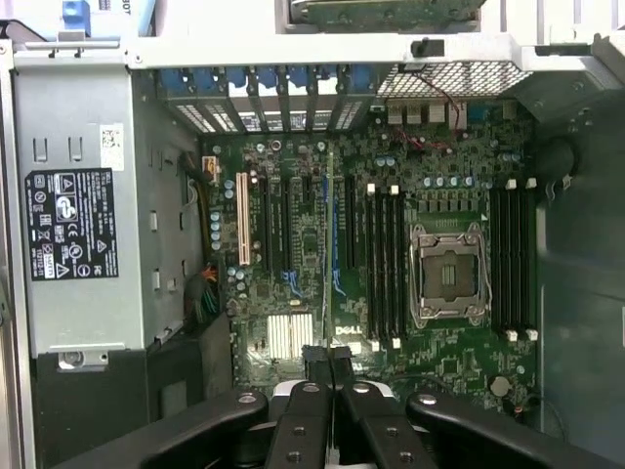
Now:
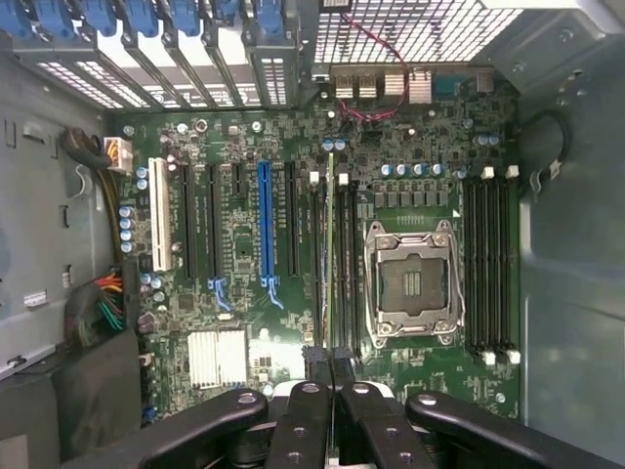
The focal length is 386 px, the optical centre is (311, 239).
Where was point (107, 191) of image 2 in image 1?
[201, 200]
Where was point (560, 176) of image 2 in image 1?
[570, 187]
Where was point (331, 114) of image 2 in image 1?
[384, 137]
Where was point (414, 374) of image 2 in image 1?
[449, 350]
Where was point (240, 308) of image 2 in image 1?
[307, 295]
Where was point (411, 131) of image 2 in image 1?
[448, 150]
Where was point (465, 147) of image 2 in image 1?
[491, 162]
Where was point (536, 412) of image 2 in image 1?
[550, 382]
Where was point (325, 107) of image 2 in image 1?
[377, 130]
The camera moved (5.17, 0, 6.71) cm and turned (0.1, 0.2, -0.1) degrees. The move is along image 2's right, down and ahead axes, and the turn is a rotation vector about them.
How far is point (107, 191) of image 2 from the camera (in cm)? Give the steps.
Match in image 1: (201, 200)
Lens distortion: small
With the camera's turn undone = (201, 200) rotated by (-0.1, -0.2, 0.1) degrees = (200, 200)
Parallax in x = 200 - 107 = 93 px
Pixels from centre = 200 - 311 = -111 px
Depth = (focal length * move right - pixels from centre * move ahead) / parallax = (386 * 5.17 - (-111) * 6.71) / 93 = (1995.62 - (-744.81)) / 93 = 2740.43 / 93 = 29.5 cm
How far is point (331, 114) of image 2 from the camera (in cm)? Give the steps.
Match in image 1: (384, 137)
Lens distortion: small
With the camera's turn undone = (384, 137) rotated by (-0.1, -0.2, 0.1) degrees = (383, 138)
Parallax in x = 383 - 331 = 52 px
Pixels from centre = 383 - 311 = 72 px
Depth = (focal length * move right - pixels from centre * move ahead) / parallax = (386 * 5.17 - 72 * 6.71) / 52 = (1995.62 - 483.12) / 52 = 1512.5 / 52 = 29.1 cm
